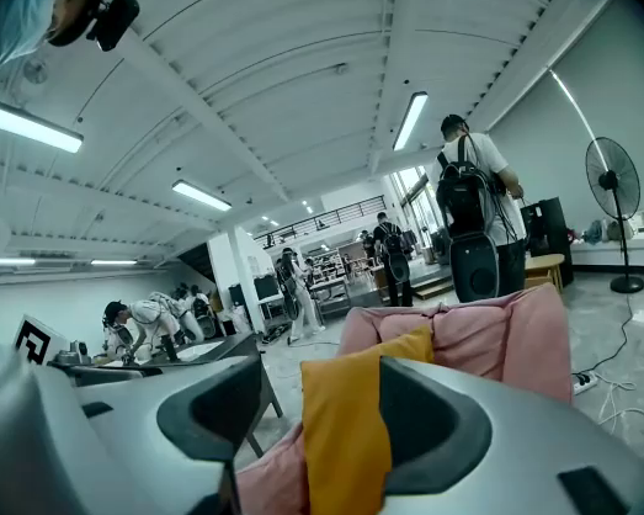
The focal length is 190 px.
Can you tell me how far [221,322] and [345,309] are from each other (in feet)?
8.862

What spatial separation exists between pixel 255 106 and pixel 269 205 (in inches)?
94.34

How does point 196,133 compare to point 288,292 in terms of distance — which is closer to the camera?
point 196,133

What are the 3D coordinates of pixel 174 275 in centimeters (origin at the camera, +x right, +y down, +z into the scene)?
(-436.2, 49.3, 456.6)

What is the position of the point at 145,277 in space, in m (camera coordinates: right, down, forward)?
(-4.772, 0.505, 3.839)

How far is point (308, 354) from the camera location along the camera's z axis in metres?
2.352

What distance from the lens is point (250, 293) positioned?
12.892 feet

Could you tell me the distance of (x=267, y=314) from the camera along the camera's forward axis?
403.2 cm

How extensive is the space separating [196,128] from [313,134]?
1.549 meters

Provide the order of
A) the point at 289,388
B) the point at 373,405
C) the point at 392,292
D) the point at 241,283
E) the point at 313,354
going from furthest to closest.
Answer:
the point at 241,283
the point at 392,292
the point at 313,354
the point at 289,388
the point at 373,405

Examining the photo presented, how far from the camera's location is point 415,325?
48.7cm

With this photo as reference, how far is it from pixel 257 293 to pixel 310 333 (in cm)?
172.2

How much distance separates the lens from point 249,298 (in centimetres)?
390.8

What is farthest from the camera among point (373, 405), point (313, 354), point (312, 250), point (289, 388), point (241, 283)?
point (312, 250)

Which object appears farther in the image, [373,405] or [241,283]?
[241,283]

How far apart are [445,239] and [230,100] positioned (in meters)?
4.654

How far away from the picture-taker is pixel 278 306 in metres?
4.068

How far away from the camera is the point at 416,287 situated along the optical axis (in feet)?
11.528

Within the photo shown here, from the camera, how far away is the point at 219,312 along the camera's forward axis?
3721 millimetres

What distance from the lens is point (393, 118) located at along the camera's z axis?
2404 millimetres

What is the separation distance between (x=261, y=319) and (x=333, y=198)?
3.755 m

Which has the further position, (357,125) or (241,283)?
(241,283)

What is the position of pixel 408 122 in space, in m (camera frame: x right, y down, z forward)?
(1.148, -1.794, 2.054)
